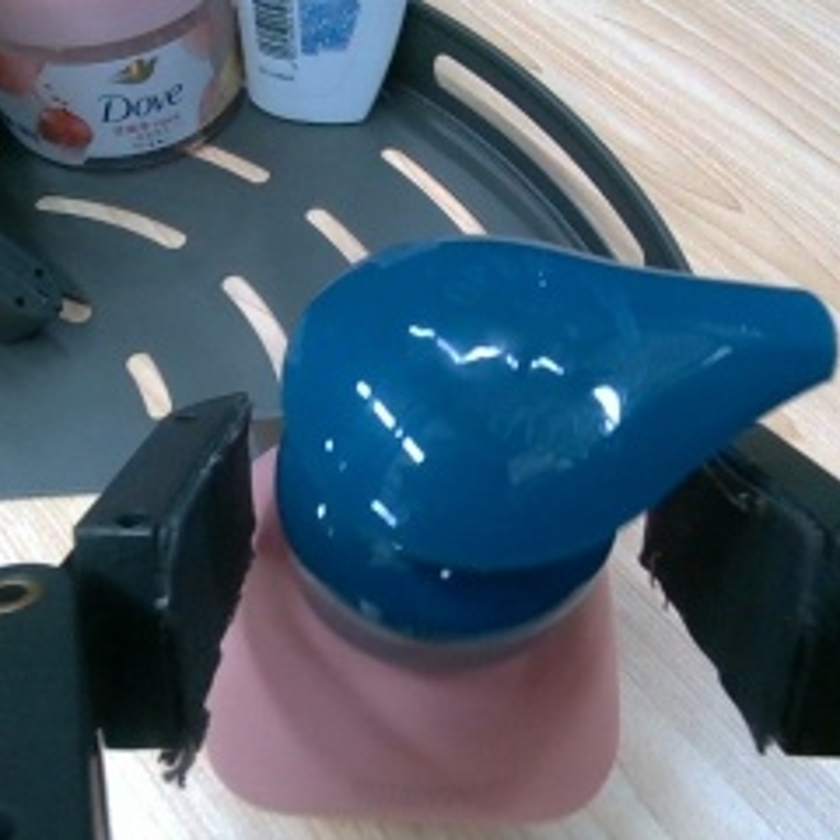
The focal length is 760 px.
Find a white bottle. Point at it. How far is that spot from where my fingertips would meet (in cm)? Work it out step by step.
Where the fingertips would meet: pixel (436, 463), depth ≈ 11.2 cm
White bottle: pixel (320, 43), depth ≈ 25.3 cm
Ahead = object depth - fingertip depth = 25.3 - 11.2 = 14.1 cm
Right of the fingertips ≈ -2.8 cm
Down from the fingertips ≈ -13.2 cm
Total distance = √(ahead² + right² + down²) = √(14.1² + (-2.8)² + (-13.2)²) = 19.5 cm
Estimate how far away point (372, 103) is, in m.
0.282
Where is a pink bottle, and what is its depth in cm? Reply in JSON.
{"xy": [113, 78], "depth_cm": 23.7}
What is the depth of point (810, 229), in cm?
27.0
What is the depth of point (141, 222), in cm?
26.1
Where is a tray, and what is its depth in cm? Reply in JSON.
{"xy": [292, 197], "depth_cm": 26.9}
